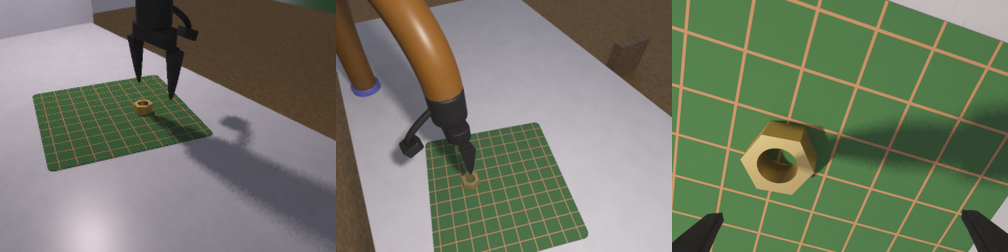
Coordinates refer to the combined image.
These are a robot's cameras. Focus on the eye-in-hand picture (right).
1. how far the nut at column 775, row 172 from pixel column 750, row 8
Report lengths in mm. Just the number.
99
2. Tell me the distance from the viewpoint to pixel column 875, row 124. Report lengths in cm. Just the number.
18
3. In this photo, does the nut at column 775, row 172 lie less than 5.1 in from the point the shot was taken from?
No
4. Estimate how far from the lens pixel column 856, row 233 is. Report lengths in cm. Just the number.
22
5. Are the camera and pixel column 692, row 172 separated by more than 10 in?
No
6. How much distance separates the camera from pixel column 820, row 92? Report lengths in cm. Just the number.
17
